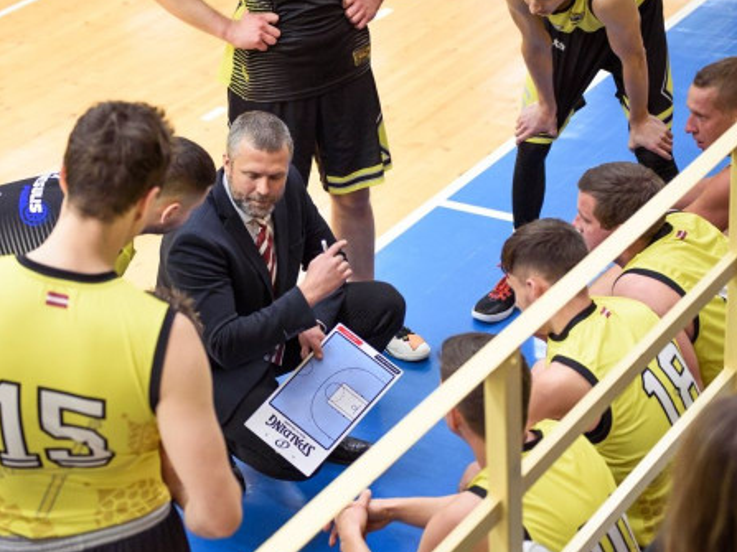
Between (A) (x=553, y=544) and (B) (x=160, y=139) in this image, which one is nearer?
(B) (x=160, y=139)

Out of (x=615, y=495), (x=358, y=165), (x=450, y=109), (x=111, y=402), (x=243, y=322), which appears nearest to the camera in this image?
(x=111, y=402)

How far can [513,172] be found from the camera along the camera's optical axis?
615cm

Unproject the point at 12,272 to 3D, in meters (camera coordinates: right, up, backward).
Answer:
(-0.64, 0.01, -2.43)

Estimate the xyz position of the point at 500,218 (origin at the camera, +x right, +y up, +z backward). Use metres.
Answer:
(0.60, 0.26, -6.27)

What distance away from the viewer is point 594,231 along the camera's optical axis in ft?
14.7

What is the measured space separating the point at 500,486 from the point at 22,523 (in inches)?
37.3

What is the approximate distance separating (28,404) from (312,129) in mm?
2884

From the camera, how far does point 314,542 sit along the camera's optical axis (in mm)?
4355

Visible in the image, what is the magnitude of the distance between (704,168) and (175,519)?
133 centimetres

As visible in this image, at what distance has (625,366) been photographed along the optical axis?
2.81 meters

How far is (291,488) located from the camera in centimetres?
463

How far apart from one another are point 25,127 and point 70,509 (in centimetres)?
514

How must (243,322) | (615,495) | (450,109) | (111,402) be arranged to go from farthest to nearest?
1. (450,109)
2. (243,322)
3. (615,495)
4. (111,402)

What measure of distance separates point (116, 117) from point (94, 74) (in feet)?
19.1

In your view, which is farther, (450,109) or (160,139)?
(450,109)

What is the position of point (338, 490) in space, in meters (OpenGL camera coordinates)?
(-0.04, -0.32, -2.02)

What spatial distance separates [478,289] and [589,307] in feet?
6.18

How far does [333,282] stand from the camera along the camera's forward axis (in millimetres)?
4243

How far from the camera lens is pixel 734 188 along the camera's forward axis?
312 centimetres

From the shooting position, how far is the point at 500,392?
90.6 inches

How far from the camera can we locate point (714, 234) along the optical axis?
4273mm
